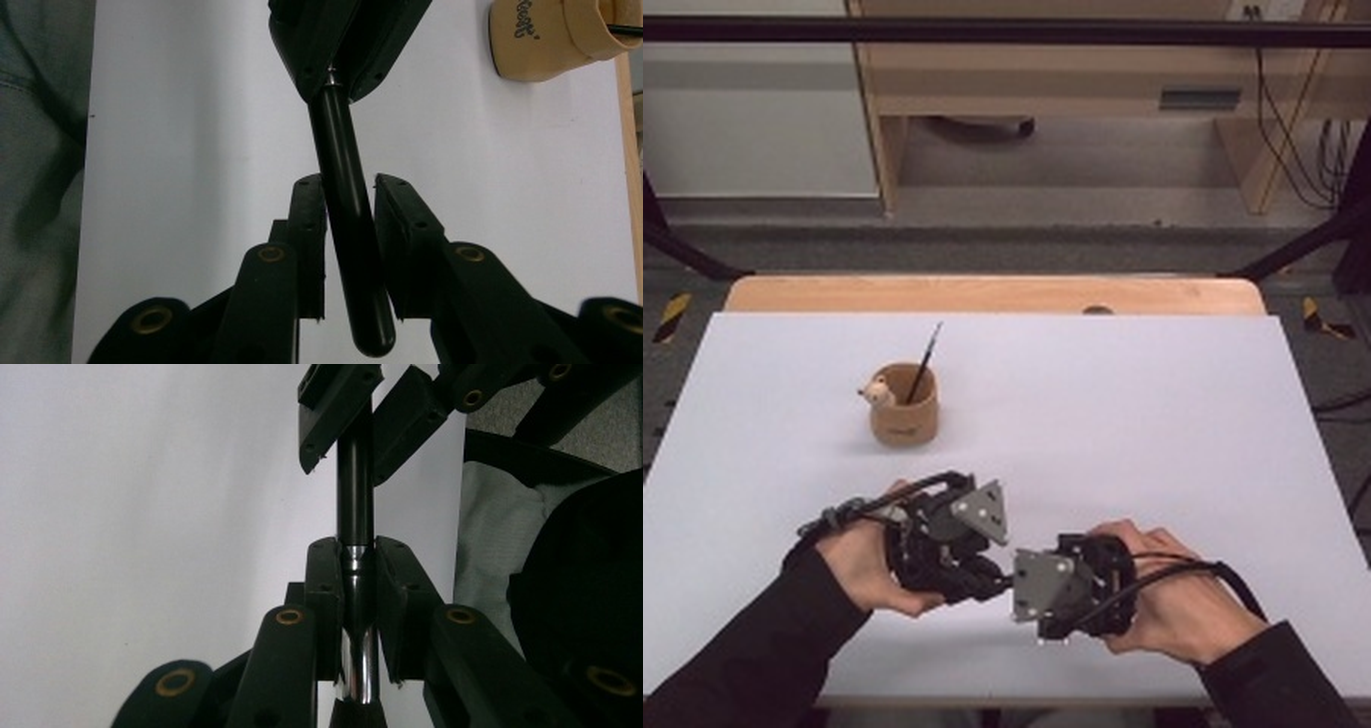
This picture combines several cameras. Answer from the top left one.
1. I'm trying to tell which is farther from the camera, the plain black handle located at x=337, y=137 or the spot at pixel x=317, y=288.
the plain black handle located at x=337, y=137
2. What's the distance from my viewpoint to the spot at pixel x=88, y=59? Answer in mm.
approximately 156mm
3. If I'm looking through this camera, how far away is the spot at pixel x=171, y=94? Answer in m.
approximately 0.166m
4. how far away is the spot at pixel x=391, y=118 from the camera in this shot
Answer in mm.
approximately 227mm
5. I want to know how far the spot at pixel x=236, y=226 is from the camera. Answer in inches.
approximately 6.8in
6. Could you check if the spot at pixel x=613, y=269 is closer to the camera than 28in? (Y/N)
Y
